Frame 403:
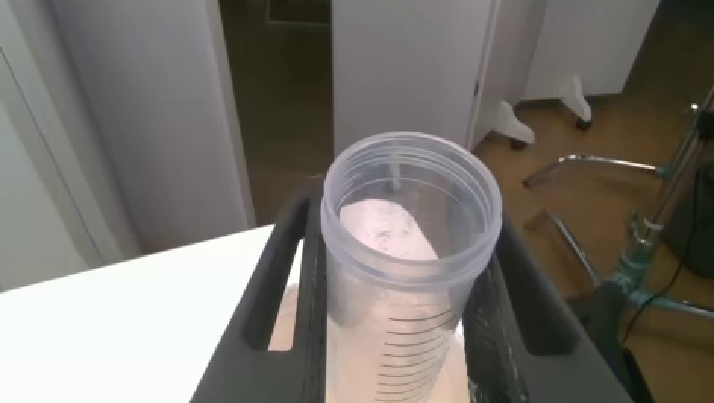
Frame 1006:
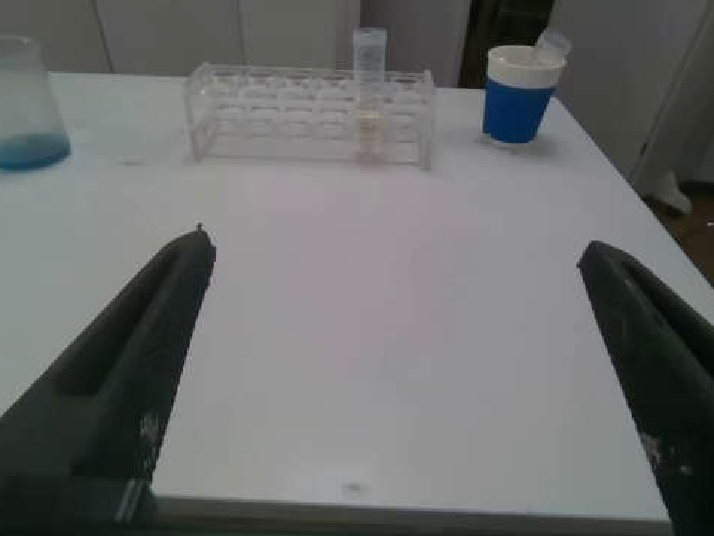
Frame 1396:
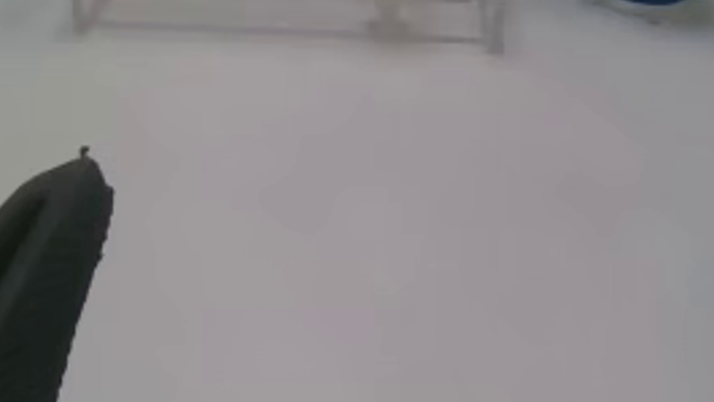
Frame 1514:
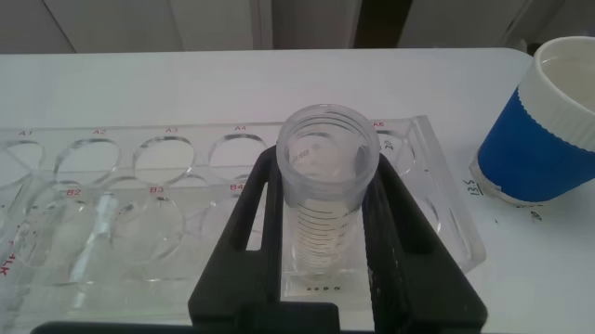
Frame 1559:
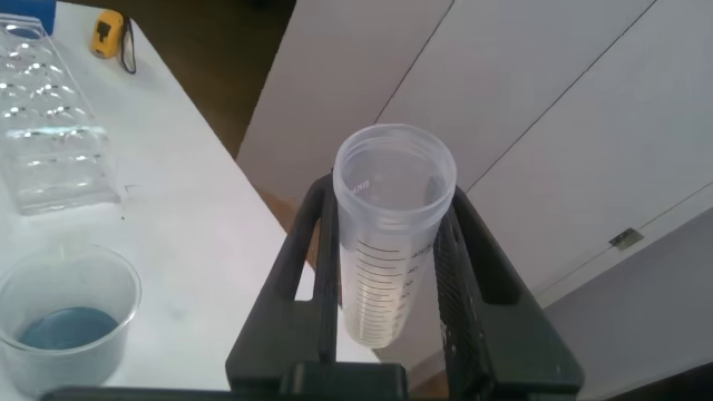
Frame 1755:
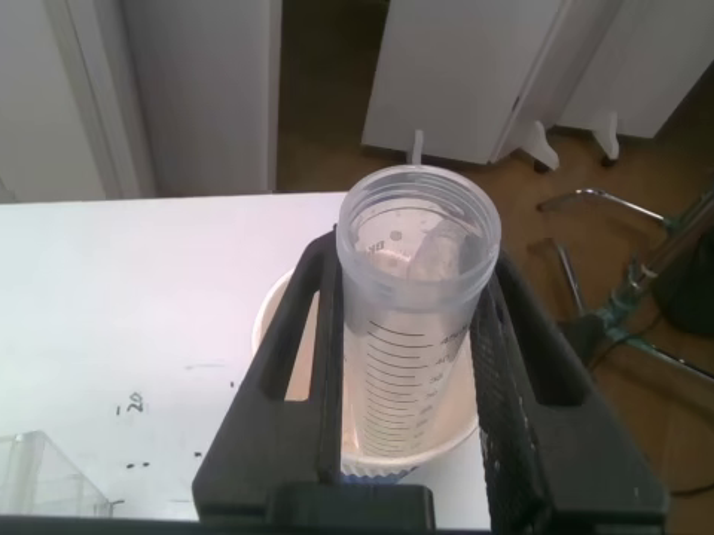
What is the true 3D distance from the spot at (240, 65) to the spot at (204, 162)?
about 0.26 meters
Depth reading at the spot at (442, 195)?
about 0.11 meters
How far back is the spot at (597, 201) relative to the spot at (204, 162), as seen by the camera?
about 0.43 meters
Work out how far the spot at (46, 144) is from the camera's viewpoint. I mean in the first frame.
about 0.67 meters
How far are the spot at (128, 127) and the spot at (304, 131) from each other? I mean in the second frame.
about 0.20 meters
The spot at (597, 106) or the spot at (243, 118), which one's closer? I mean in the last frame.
the spot at (243, 118)
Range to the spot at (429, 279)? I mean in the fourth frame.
about 0.07 meters
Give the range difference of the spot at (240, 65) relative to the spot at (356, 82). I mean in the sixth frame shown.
about -0.92 meters
